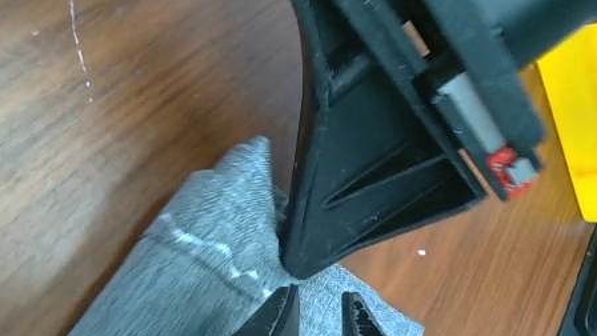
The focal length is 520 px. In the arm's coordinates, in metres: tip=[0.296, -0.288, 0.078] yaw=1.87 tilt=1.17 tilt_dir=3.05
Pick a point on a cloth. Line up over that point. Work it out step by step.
Cloth: at (204, 266)
Where the gripper would land: (210, 303)
Gap right in the image ≈ -0.021 m
Gap up in the image ≈ 0.012 m
Image right, in the arm's axes = (cos(yaw), sin(yaw)) = (cos(1.87), sin(1.87)) = (-0.295, 0.956)
Image up, in the arm's axes = (-sin(yaw), cos(yaw)) = (-0.956, -0.295)
Move = gap right × image right + gap up × image up = -0.021 × (-0.295, 0.956) + 0.012 × (-0.956, -0.295) = (-0.005, -0.024) m
Target = tip + move = (0.296, -0.288) + (-0.005, -0.024) = (0.291, -0.312) m
Distance to move = √((-0.005)² + (-0.024)²) = 0.025 m
Already lined up (within 0.02 m)? 0.025 ≥ 0.02, so no
